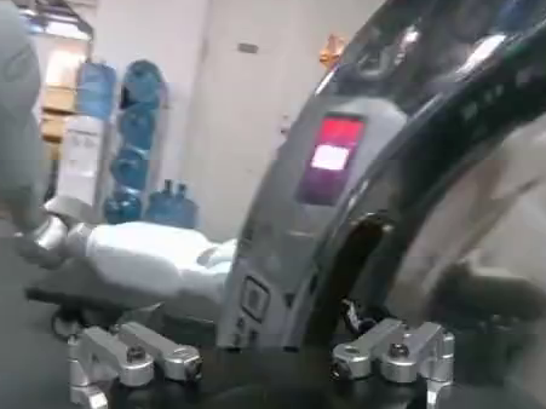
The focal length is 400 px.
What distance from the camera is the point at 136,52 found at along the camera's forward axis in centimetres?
316.1

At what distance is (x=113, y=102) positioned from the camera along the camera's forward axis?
9.727 ft

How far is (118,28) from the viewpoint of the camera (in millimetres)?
3126

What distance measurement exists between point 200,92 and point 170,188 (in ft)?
2.780

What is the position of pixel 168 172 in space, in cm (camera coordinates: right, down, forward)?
(-87.5, -26.8, 325.2)

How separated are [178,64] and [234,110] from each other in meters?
0.589

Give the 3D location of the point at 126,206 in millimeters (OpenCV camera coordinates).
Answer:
(-1115, 13, 2913)

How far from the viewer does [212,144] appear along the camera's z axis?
3.334 meters

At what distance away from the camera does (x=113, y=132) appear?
2983mm

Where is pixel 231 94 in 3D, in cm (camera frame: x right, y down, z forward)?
(-35.4, -92.2, 334.0)

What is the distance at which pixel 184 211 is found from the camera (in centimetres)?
284.4

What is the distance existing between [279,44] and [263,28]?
0.604 feet

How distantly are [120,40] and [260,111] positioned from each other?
4.225ft

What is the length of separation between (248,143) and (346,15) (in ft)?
4.452

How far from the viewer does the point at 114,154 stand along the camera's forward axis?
2.980 metres

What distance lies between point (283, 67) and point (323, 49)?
1.223ft

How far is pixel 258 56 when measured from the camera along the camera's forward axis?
132.19 inches

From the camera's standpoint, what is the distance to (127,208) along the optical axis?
291.8 cm
